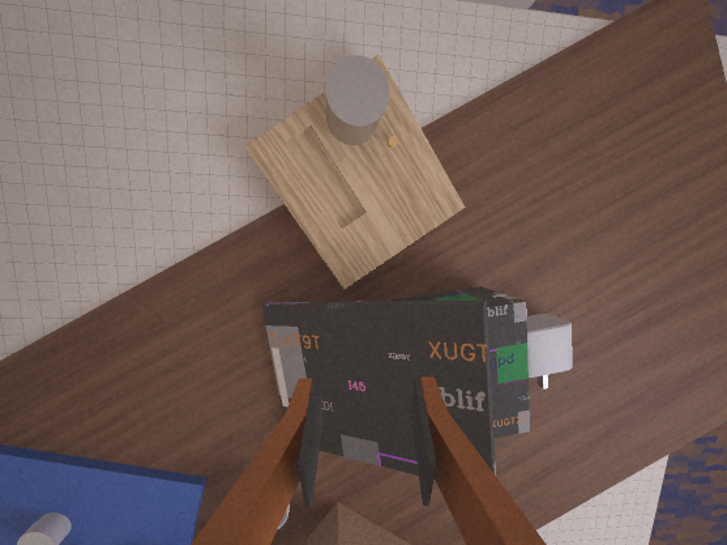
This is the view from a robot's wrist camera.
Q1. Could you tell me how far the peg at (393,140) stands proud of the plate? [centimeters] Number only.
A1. 0.6

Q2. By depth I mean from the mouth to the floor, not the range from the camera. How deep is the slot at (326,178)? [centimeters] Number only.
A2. 0.5

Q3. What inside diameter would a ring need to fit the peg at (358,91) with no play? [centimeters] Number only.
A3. 3.4

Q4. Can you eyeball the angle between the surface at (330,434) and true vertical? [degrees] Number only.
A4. 54

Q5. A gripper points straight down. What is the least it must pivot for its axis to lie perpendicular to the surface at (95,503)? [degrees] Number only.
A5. 0

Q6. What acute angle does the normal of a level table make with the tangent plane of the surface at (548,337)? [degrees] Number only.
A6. 90

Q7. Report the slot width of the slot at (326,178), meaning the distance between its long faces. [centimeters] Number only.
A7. 2.1

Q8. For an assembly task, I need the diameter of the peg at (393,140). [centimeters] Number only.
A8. 0.6

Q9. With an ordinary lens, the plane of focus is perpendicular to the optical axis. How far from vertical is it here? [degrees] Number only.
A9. 82

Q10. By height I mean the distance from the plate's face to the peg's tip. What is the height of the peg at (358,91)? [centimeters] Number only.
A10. 4.2

